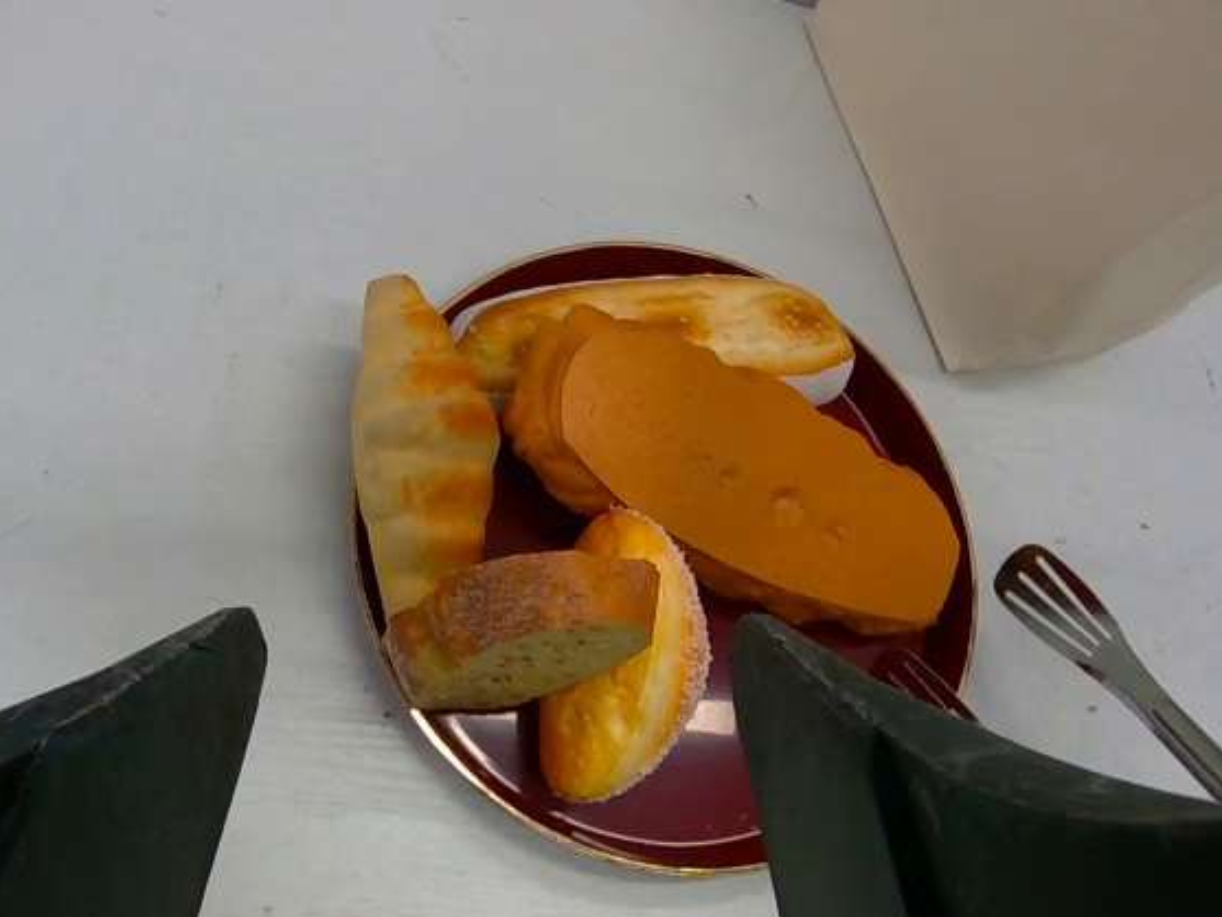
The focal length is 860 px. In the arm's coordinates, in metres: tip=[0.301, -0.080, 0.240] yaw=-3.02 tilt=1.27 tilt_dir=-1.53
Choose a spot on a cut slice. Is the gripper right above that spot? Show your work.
Cut slice: at (507, 630)
Spot straight below the gripper: (375, 769)
Gap right in the image ≈ 0.031 m
Gap up in the image ≈ 0.033 m
Image right, in the arm's axes = (cos(yaw), sin(yaw)) = (cos(-3.02), sin(-3.02)) = (-0.993, -0.121)
Image up, in the arm's axes = (-sin(yaw), cos(yaw)) = (0.121, -0.993)
Move = gap right × image right + gap up × image up = 0.031 × (-0.993, -0.121) + 0.033 × (0.121, -0.993) = (-0.027, -0.037) m
Target = tip + move = (0.301, -0.080) + (-0.027, -0.037) = (0.274, -0.117) m
Length of the move = √((-0.027)² + (-0.037)²) = 0.046 m
Lined up (within 0.02 m)? 0.046 ≥ 0.02, so no
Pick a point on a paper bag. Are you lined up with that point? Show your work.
Paper bag: at (1049, 143)
Spot straight below the gripper: (375, 769)
Gap right in the image ≈ 0.286 m
Gap up in the image ≈ 0.282 m
Image right, in the arm's axes = (cos(yaw), sin(yaw)) = (cos(-3.02), sin(-3.02)) = (-0.993, -0.121)
Image up, in the arm's axes = (-sin(yaw), cos(yaw)) = (0.121, -0.993)
Move = gap right × image right + gap up × image up = 0.286 × (-0.993, -0.121) + 0.282 × (0.121, -0.993) = (-0.250, -0.315) m
Target = tip + move = (0.301, -0.080) + (-0.250, -0.315) = (0.051, -0.395) m
Length of the move = √((-0.250)² + (-0.315)²) = 0.402 m
Lined up (within 0.02 m)? 0.402 ≥ 0.02, so no
